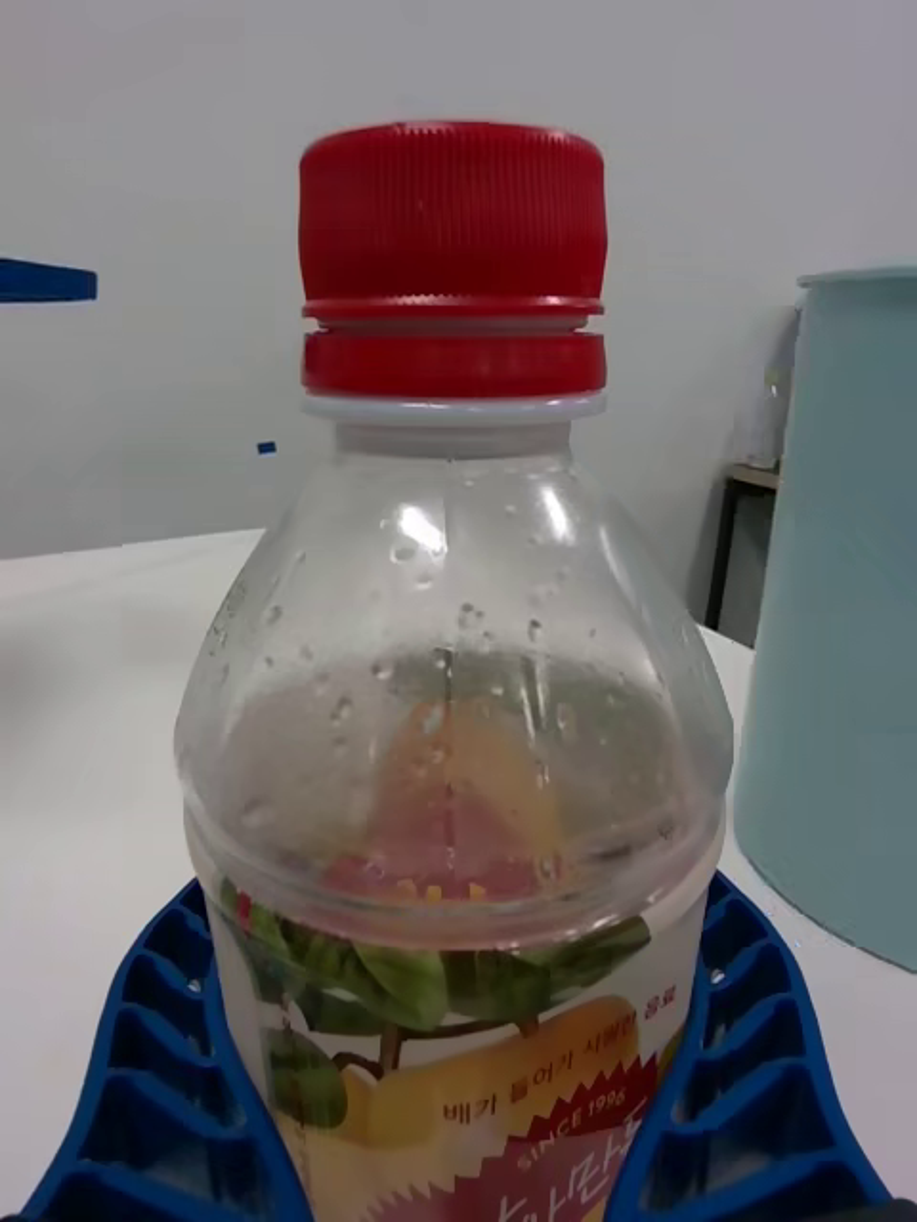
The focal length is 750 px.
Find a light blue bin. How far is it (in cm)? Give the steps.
Location: (826, 787)
Opposite edges: (826, 275), (826, 925)
Apparent size = 925 - 275 = 650 px
Real size ≈ 22.5 cm
Distance = focal length * real size / apparent size = 750 * 22.5 / 650 = 26.0 cm
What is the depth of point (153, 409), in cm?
115.5
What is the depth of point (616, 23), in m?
1.283
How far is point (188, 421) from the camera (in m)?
1.183
